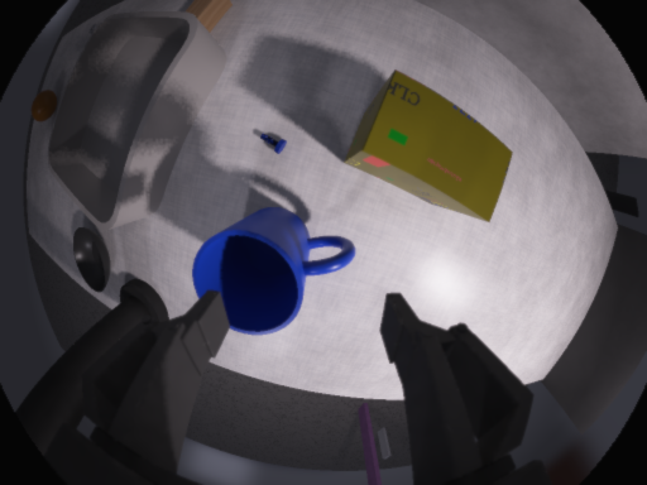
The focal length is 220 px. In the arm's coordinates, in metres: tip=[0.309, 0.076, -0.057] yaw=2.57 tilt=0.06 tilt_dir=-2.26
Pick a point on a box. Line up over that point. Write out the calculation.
Box: pixel (430, 149)
Where the gripper would land: (306, 275)
Offset right in the image ≈ 0.070 m
Offset up in the image ≈ 0.080 m
Image right, in the arm's axes = (cos(yaw), sin(yaw)) = (cos(2.57), sin(2.57)) = (-0.841, 0.541)
Image up, in the arm's axes = (-sin(yaw), cos(yaw)) = (-0.541, -0.841)
Move = offset right · image right + offset up · image up = 0.070 · (-0.841, 0.541) + 0.080 · (-0.541, -0.841) = (-0.102, -0.029) m
Target = tip + move = (0.309, 0.076) + (-0.102, -0.029) = (0.207, 0.047) m
Length of the move = √((-0.102)² + (-0.029)²) = 0.106 m
Lined up before moving (within 0.02 m)? 0.106 ≥ 0.02, so no
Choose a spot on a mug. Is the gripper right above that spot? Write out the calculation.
Mug: pixel (263, 270)
Where the gripper would land: (306, 275)
Offset right in the image ≈ -0.050 m
Offset up in the image ≈ -0.031 m, ignoring height (the point only appears above the landing spot because of the viewpoint)
Image right, in the arm's axes = (cos(yaw), sin(yaw)) = (cos(2.57), sin(2.57)) = (-0.841, 0.541)
Image up, in the arm's axes = (-sin(yaw), cos(yaw)) = (-0.541, -0.841)
Move = offset right · image right + offset up · image up = -0.050 · (-0.841, 0.541) + (-0.031) · (-0.541, -0.841) = (0.059, -0.001) m
Target = tip + move = (0.309, 0.076) + (0.059, -0.001) = (0.368, 0.075) m
Length of the move = √(0.059² + (-0.001)²) = 0.059 m
Lined up (within 0.02 m)? 0.059 ≥ 0.02, so no
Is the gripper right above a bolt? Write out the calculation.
Bolt: pixel (274, 143)
Where the gripper would land: (306, 275)
Offset right in the image ≈ -0.032 m
Offset up in the image ≈ 0.094 m
Image right, in the arm's axes = (cos(yaw), sin(yaw)) = (cos(2.57), sin(2.57)) = (-0.841, 0.541)
Image up, in the arm's axes = (-sin(yaw), cos(yaw)) = (-0.541, -0.841)
Move = offset right · image right + offset up · image up = -0.032 · (-0.841, 0.541) + 0.094 · (-0.541, -0.841) = (-0.024, -0.096) m
Target = tip + move = (0.309, 0.076) + (-0.024, -0.096) = (0.285, -0.020) m
Length of the move = √((-0.024)² + (-0.096)²) = 0.099 m
Lined up (within 0.02 m)? 0.099 ≥ 0.02, so no
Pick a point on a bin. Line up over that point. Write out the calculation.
Bin: pixel (125, 116)
Where the gripper would land: (306, 275)
Offset right in the image ≈ -0.237 m
Offset up in the image ≈ 0.166 m
Image right, in the arm's axes = (cos(yaw), sin(yaw)) = (cos(2.57), sin(2.57)) = (-0.841, 0.541)
Image up, in the arm's axes = (-sin(yaw), cos(yaw)) = (-0.541, -0.841)
Move = offset right · image right + offset up · image up = -0.237 · (-0.841, 0.541) + 0.166 · (-0.541, -0.841) = (0.110, -0.268) m
Target = tip + move = (0.309, 0.076) + (0.110, -0.268) = (0.419, -0.192) m
Length of the move = √(0.110² + (-0.268)²) = 0.290 m
Lined up before moving (within 0.02 m)? 0.290 ≥ 0.02, so no
